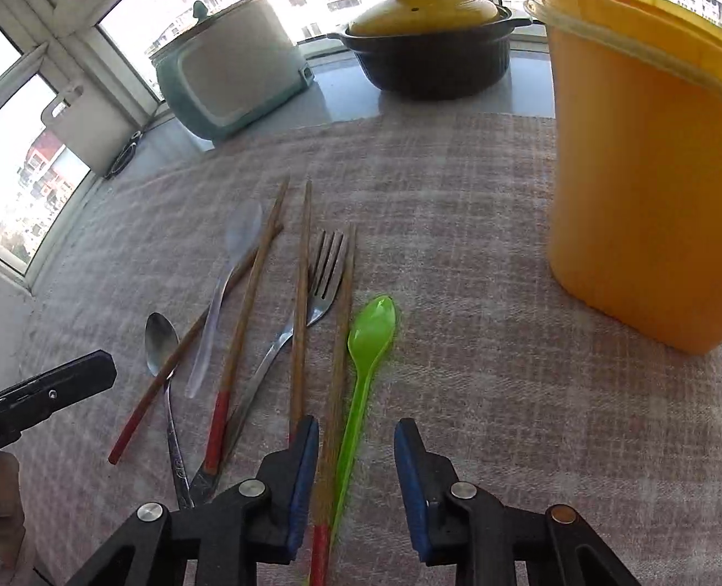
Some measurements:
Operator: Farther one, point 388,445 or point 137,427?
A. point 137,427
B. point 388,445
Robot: A
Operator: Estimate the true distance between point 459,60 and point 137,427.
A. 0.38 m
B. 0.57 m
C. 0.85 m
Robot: A
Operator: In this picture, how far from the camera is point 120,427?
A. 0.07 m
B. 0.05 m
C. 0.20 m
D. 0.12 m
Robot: C
